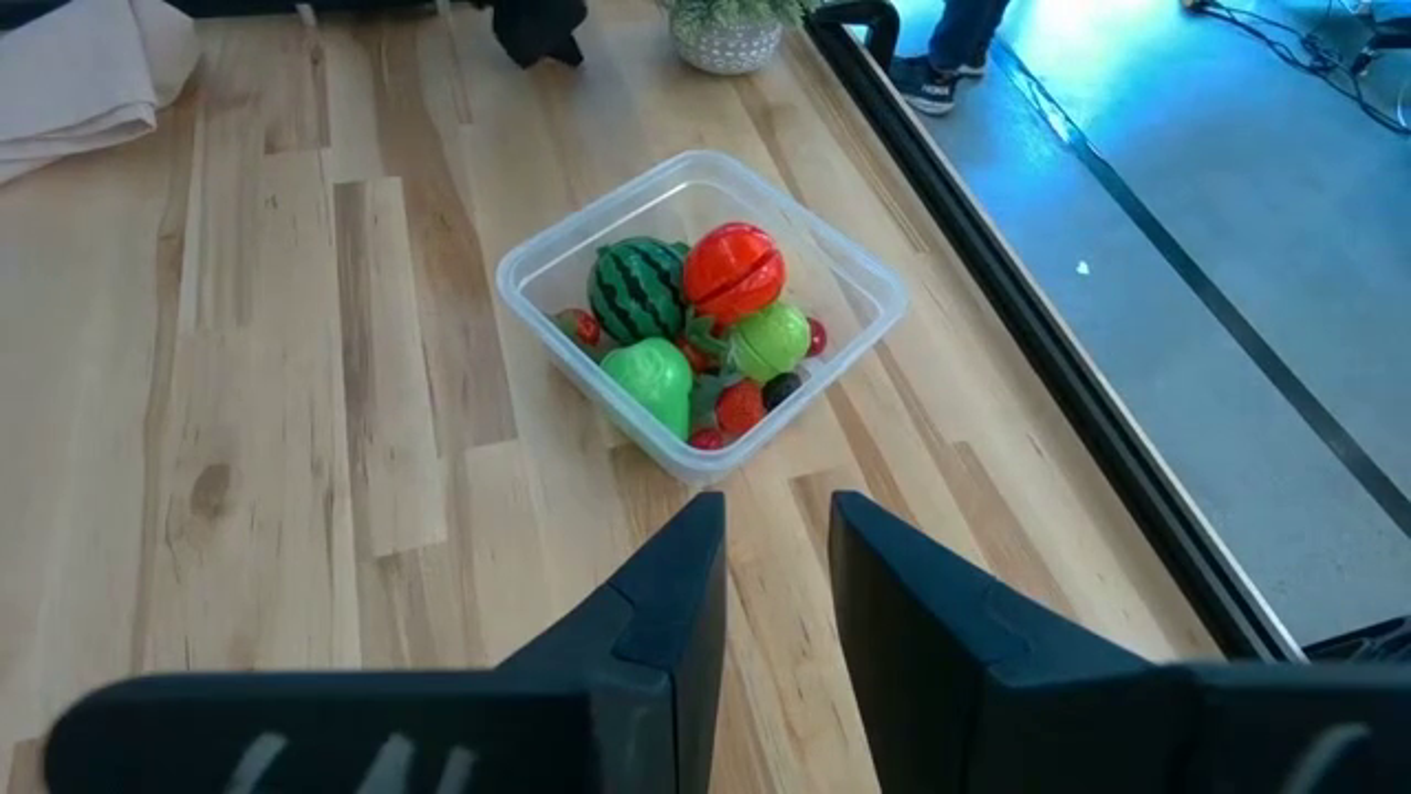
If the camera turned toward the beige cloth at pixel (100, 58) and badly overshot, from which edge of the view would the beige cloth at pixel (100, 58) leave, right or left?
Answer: Right
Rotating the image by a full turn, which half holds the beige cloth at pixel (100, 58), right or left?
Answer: Left
